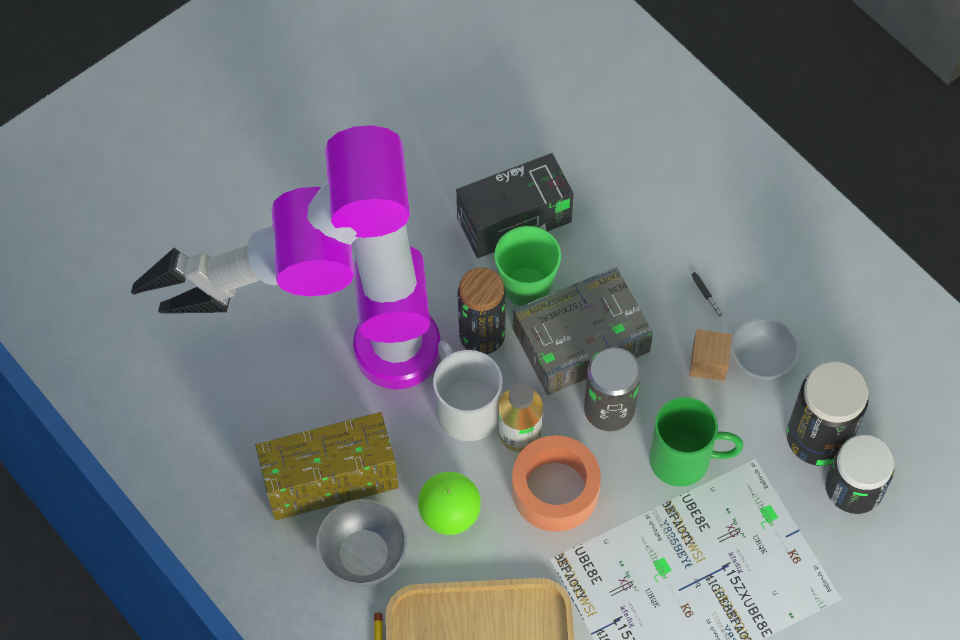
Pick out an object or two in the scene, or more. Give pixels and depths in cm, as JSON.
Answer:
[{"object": "mug", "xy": [687, 442], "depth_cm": 248.3}, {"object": "jar", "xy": [860, 474], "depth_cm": 236.5}]

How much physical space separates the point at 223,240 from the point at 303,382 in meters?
0.242

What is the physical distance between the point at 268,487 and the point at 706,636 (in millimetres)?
566

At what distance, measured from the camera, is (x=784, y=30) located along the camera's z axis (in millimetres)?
3580

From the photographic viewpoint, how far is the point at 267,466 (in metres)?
2.375

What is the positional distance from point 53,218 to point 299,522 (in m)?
0.565

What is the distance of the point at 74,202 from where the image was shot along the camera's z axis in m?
2.651

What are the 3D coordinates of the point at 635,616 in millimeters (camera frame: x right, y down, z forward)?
(191, 365, 2385)

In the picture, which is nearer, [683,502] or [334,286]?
[334,286]

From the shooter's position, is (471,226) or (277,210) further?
(471,226)

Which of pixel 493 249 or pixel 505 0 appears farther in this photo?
pixel 505 0

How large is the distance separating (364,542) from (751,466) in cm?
50.1

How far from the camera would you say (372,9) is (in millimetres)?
2789

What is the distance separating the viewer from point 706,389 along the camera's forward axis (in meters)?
2.520

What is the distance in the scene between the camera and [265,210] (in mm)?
2643

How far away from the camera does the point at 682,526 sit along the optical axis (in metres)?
2.437

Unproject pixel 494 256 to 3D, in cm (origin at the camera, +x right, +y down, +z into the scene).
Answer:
(2.0, -8.5, 260.9)

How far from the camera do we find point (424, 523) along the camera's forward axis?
8.010 ft
